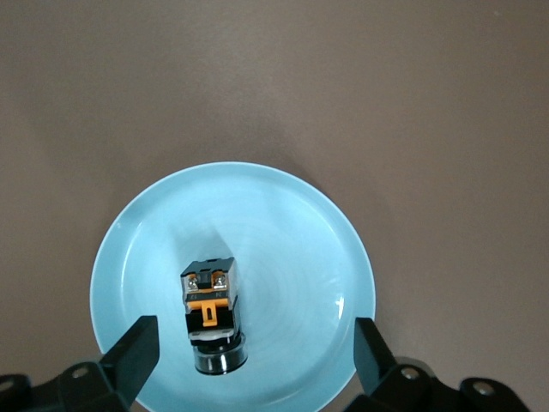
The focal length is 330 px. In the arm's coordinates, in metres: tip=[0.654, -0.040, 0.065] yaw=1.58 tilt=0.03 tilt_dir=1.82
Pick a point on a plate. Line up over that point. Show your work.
Plate: at (291, 248)
Spot straight below the gripper: (259, 291)
Error right in the image ~ 0.022 m
Error up in the image ~ 0.031 m
Image right, in the arm's axes = (cos(yaw), sin(yaw)) = (cos(1.58), sin(1.58)) = (-0.009, 1.000)
Image up, in the arm's axes = (-sin(yaw), cos(yaw)) = (-1.000, -0.009)
Move = error right * image right + error up * image up = 0.022 * (-0.009, 1.000) + 0.031 * (-1.000, -0.009) = (-0.031, 0.022) m
Target = tip + move = (0.654, -0.040) + (-0.031, 0.022) = (0.623, -0.018) m
Distance to move = sqrt((-0.031)**2 + 0.022**2) = 0.038 m
Already lined up (within 0.02 m)? 0.038 >= 0.02, so no
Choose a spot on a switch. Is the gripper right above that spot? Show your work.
Switch: at (211, 301)
Spot straight below the gripper: (259, 291)
Error right in the image ~ -0.028 m
Error up in the image ~ 0.005 m (measured parallel to the ground, though from here the point appears below the landing spot)
Image right, in the arm's axes = (cos(yaw), sin(yaw)) = (cos(1.58), sin(1.58)) = (-0.009, 1.000)
Image up, in the arm's axes = (-sin(yaw), cos(yaw)) = (-1.000, -0.009)
Move = error right * image right + error up * image up = -0.028 * (-0.009, 1.000) + 0.005 * (-1.000, -0.009) = (-0.005, -0.028) m
Target = tip + move = (0.654, -0.040) + (-0.005, -0.028) = (0.649, -0.068) m
Distance to move = sqrt((-0.005)**2 + (-0.028)**2) = 0.028 m
Lined up (within 0.02 m)? 0.028 >= 0.02, so no
